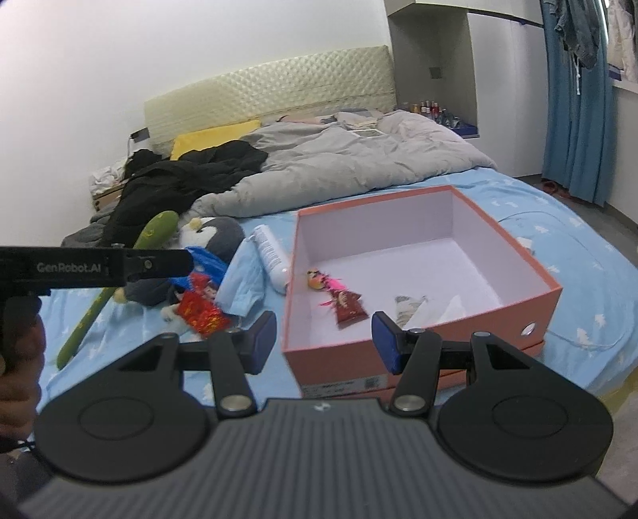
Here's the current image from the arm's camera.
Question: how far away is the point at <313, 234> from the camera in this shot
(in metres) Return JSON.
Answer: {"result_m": 0.564}

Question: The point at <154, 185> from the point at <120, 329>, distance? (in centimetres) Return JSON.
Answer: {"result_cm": 44.2}

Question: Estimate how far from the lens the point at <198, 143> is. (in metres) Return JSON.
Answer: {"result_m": 1.747}

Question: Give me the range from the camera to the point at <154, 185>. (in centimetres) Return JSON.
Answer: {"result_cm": 75.3}

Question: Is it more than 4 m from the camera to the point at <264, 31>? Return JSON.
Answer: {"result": false}

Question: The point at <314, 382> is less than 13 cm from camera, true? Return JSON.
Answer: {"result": false}

